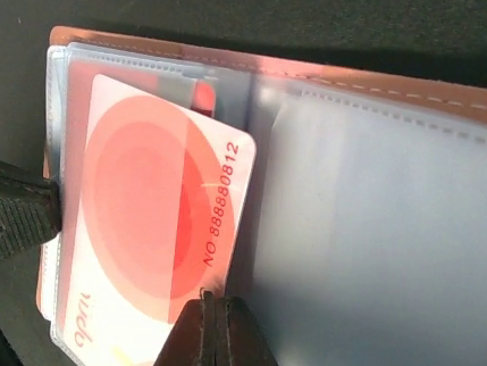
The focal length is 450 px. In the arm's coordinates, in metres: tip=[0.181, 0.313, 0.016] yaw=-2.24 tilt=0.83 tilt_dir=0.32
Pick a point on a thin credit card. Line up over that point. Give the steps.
Thin credit card: at (165, 171)
Going straight down, the gripper lands at: (247, 308)
Offset right in the image ≈ -0.012 m
Offset up in the image ≈ 0.033 m
Image right, in the arm's axes = (cos(yaw), sin(yaw)) = (cos(-2.24), sin(-2.24)) = (-0.620, -0.784)
Image up, in the arm's axes = (-sin(yaw), cos(yaw)) = (0.784, -0.620)
Move = offset right * image right + offset up * image up = -0.012 * (-0.620, -0.784) + 0.033 * (0.784, -0.620) = (0.033, -0.011) m
Goal = tip + move = (0.181, 0.313) + (0.033, -0.011) = (0.214, 0.302) m
Distance to move = sqrt(0.033^2 + (-0.011)^2) = 0.035 m
Lined up before the move (within 0.02 m)? 0.035 >= 0.02, so no
